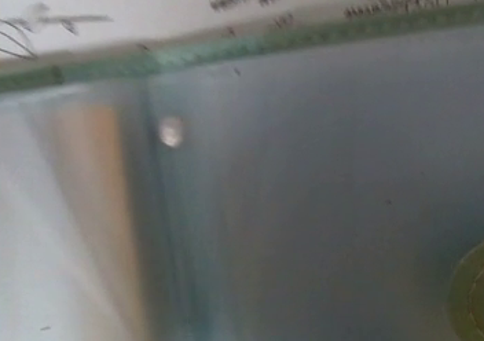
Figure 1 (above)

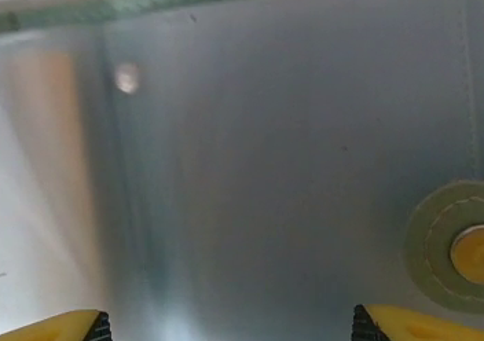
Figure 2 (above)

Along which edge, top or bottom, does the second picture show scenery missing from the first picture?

bottom

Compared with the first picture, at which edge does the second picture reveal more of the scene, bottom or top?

bottom

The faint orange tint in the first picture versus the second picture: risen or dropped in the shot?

dropped

